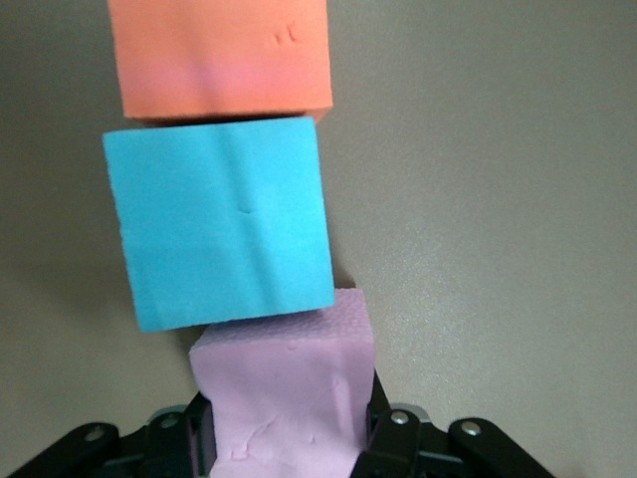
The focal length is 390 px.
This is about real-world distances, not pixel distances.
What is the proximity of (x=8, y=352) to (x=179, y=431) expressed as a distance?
116mm

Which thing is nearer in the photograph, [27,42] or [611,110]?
[27,42]

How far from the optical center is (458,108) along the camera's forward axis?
0.563 ft

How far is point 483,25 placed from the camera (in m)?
0.167

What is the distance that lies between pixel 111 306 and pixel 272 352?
0.095m

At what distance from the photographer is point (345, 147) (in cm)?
17.0

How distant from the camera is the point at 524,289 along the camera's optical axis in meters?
0.188

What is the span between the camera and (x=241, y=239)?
112 mm

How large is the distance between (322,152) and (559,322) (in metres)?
0.146

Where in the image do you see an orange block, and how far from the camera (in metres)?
(219, 55), 0.106 metres

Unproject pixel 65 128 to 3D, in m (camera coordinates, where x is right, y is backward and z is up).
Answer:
(-0.106, -0.158, 0.046)

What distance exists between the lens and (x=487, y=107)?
0.173m

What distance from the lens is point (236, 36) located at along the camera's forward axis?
0.347 ft

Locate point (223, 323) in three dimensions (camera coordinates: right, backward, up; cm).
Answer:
(-3.3, -13.1, -2.8)

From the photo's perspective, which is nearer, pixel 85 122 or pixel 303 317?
pixel 303 317

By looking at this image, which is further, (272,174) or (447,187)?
(447,187)

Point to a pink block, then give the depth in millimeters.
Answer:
[283,389], 120 millimeters

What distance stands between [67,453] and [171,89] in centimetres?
10.0

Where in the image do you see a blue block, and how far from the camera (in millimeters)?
(219,218), 111 millimeters

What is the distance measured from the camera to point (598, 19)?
0.171 metres
